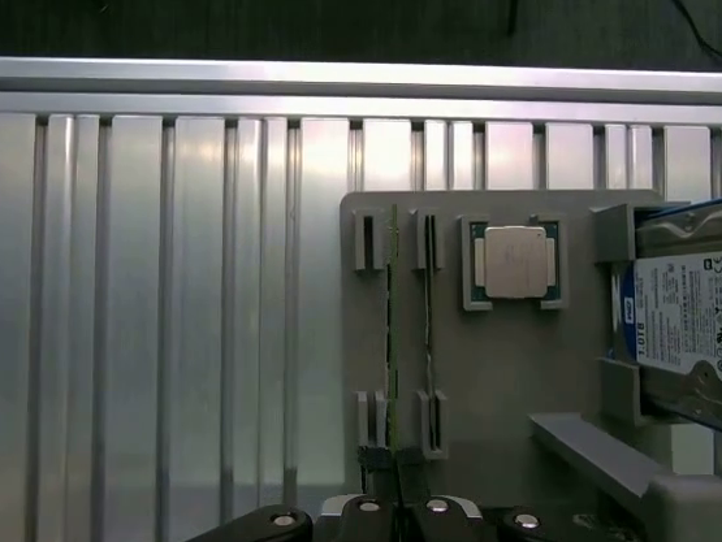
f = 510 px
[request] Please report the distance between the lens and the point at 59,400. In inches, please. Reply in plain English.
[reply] The point at 59,400 appears at a camera distance of 12.5 in.
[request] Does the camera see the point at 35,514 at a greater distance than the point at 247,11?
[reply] Nope.
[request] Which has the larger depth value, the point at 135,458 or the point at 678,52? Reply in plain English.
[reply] Of the point at 135,458 and the point at 678,52, the camera is farther from the point at 678,52.
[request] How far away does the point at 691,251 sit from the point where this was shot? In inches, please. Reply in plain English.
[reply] From the viewpoint of this photo, the point at 691,251 is 9.5 in away.
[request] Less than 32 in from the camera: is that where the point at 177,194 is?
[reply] Yep.
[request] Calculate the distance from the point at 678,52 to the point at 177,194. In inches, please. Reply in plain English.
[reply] Going straight from the point at 678,52 to the point at 177,194 covers 53.7 in.
